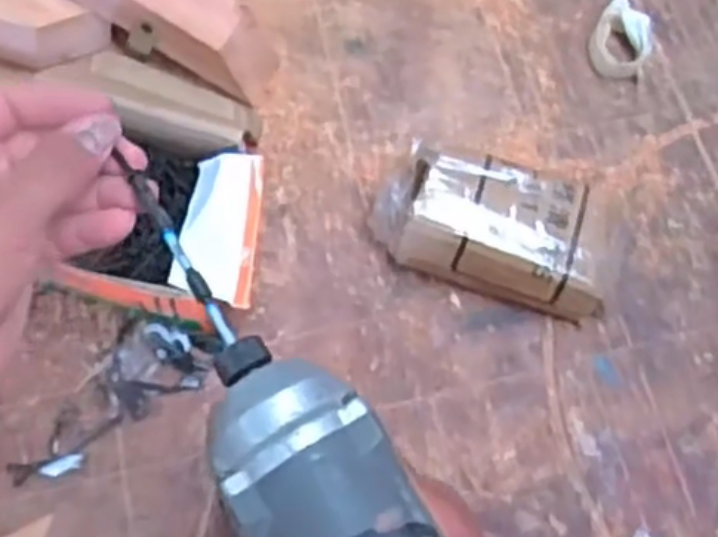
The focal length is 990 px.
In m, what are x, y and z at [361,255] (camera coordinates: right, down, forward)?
(0.002, -0.009, 0.603)

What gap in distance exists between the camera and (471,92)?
0.643 metres

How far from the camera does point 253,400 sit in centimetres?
34.4

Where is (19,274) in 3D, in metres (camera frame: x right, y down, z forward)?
(-0.127, 0.002, 0.371)

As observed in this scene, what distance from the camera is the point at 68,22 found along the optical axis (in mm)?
611

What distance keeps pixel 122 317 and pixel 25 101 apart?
0.223 metres

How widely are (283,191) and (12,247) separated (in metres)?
0.269

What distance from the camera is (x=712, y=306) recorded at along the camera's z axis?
0.600 metres

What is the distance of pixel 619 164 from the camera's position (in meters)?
0.624

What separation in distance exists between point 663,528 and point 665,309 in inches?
4.84

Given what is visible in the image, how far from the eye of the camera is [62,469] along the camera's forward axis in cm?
56.1

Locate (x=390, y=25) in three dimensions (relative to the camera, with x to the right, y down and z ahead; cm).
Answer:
(2.1, -16.4, 65.8)

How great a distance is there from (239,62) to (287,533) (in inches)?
14.33

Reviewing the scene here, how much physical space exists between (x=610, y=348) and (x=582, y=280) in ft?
0.189

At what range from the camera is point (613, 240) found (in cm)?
57.3

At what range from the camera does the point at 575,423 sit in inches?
22.61

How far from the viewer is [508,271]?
22.08 inches

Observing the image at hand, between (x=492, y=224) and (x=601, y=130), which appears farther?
(x=601, y=130)

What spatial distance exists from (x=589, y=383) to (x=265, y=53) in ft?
0.941

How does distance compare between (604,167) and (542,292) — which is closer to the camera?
(542,292)
